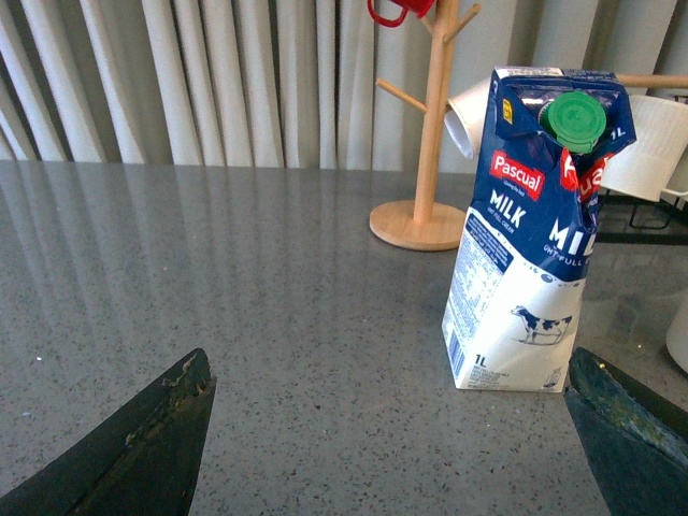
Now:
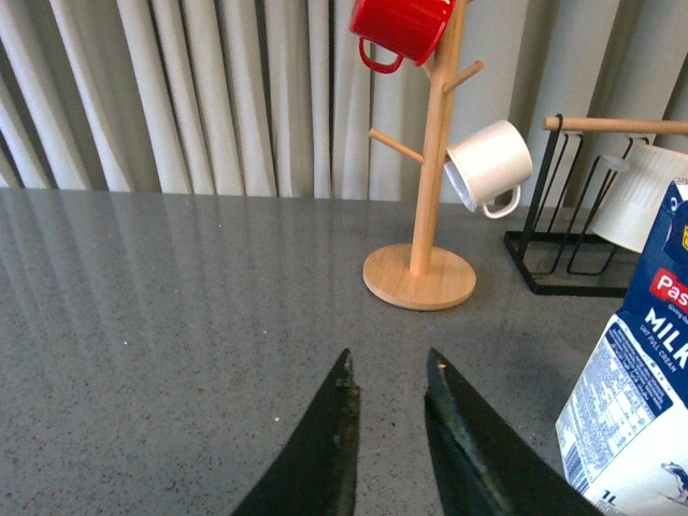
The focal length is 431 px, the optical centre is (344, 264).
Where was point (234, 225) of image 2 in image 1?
[245, 189]
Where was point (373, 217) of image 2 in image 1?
[377, 183]
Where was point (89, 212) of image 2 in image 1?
[106, 179]
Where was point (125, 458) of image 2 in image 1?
[157, 355]
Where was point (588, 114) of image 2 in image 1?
hidden
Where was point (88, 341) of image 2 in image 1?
[115, 273]
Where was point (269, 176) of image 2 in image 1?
[277, 148]
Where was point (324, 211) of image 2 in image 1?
[329, 178]
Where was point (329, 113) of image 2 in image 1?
[334, 84]
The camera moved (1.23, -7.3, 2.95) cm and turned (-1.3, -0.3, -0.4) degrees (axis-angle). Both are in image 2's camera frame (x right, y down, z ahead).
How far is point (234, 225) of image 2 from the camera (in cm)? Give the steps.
Same point in image 1: (245, 189)
Lens distortion: small
Corrected for the turn = (245, 189) rotated by (1.3, 0.3, 0.4) degrees = (248, 178)
Shift in y = 178 − 225 = -47 px
Pixels from centre = 178 − 264 = -86 px
Depth = (focal length × move down − pixels from centre × move ahead) ÷ shift = (431 × (-7.3) − (-86) × 2.95) ÷ (-47) = (-3146.3 − (-253.7)) ÷ (-47) = -2892.6 ÷ (-47) = 61.5 cm
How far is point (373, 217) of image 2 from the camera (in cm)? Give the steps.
Same point in image 1: (377, 183)
Lens distortion: small
Corrected for the turn = (377, 183) rotated by (1.3, 0.3, 0.4) degrees = (380, 173)
Shift in y = 173 − 217 = -44 px
Pixels from centre = 173 − 264 = -91 px
Depth = (focal length × move down − pixels from centre × move ahead) ÷ shift = (431 × (-7.3) − (-91) × 2.95) ÷ (-44) = (-3146.3 − (-268.45)) ÷ (-44) = -2877.85 ÷ (-44) = 65.4 cm
